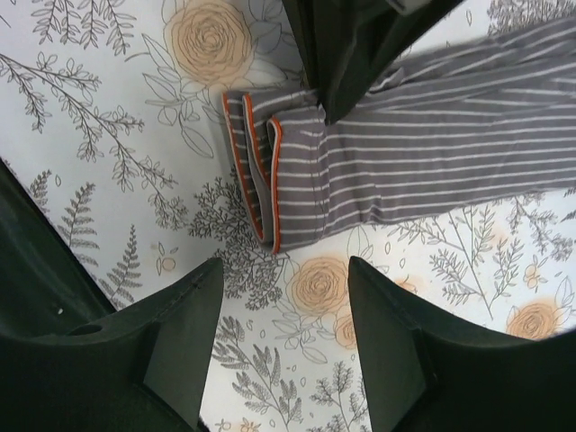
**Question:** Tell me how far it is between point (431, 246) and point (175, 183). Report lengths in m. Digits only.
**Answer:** 0.159

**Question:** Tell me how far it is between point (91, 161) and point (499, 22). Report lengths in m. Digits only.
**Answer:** 0.230

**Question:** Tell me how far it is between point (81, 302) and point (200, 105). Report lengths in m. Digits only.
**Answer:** 0.124

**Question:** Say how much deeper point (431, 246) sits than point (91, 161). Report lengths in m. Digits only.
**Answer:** 0.052

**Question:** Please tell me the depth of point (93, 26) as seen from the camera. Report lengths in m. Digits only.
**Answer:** 0.158

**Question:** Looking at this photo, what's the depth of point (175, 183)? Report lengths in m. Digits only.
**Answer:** 0.184

